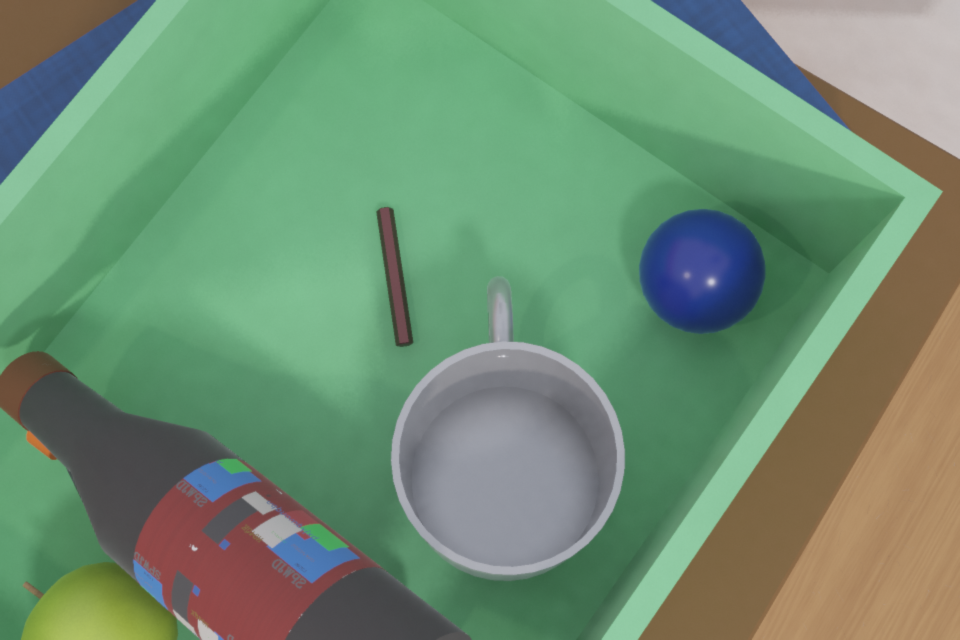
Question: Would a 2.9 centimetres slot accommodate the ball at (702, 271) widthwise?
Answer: No.

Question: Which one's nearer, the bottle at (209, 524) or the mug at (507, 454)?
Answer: The bottle.

